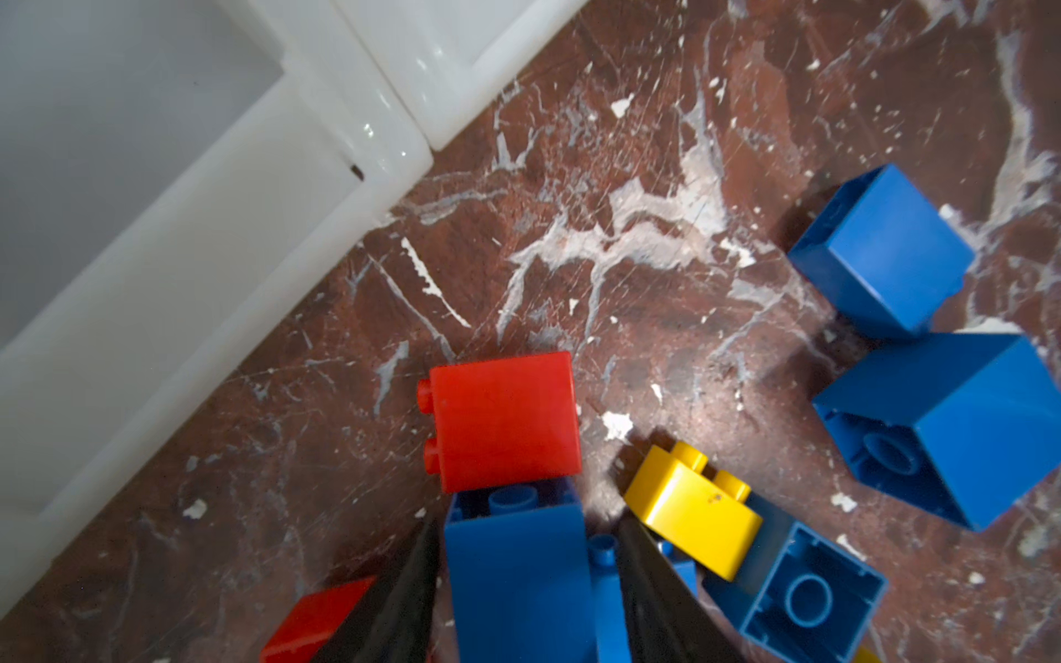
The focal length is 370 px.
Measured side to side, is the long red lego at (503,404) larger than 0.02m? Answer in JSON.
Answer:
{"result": true}
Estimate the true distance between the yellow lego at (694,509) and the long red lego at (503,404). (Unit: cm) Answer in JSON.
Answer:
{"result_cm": 6.1}
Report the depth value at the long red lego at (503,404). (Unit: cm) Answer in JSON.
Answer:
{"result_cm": 10.0}
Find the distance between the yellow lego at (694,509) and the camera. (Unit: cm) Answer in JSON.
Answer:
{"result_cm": 10.4}
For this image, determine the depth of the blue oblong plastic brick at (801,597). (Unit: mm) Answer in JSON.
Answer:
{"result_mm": 106}
